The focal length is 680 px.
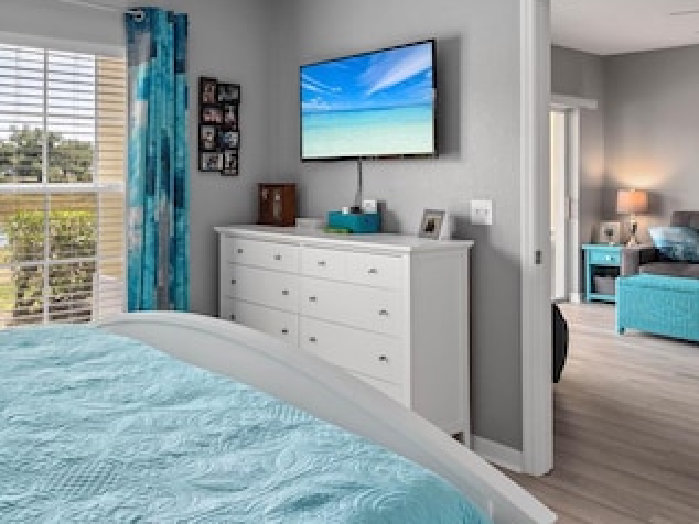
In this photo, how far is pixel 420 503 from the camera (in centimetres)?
112

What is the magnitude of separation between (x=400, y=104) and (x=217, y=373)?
2.10 m

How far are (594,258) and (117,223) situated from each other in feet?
16.9

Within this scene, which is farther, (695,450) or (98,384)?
(695,450)

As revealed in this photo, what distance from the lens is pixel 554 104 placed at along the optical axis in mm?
6951

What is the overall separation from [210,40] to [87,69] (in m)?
0.80

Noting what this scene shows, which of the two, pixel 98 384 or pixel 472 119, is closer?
pixel 98 384

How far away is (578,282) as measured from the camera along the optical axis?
741 centimetres

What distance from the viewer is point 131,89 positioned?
139 inches

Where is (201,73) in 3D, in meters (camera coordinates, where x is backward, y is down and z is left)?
(-3.88, -1.13, 0.89)

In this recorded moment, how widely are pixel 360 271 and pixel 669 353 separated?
315 centimetres

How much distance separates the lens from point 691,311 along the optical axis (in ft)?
18.2

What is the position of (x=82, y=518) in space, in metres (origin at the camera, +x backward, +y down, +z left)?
(-1.00, 0.37, 0.39)

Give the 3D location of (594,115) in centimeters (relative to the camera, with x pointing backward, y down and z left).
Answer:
(-753, -160, -257)

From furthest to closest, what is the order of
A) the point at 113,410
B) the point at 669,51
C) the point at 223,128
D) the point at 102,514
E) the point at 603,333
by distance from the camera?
the point at 669,51 > the point at 603,333 > the point at 223,128 > the point at 113,410 > the point at 102,514

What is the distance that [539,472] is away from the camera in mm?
3205

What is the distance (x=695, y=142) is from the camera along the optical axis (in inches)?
279

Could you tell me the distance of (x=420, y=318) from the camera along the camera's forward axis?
3.11 metres

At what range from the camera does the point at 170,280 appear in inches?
148

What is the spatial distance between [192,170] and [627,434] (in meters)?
2.66

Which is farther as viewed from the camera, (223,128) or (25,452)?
(223,128)

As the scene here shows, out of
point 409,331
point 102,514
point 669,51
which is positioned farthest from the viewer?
point 669,51

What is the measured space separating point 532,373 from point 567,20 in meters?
3.72
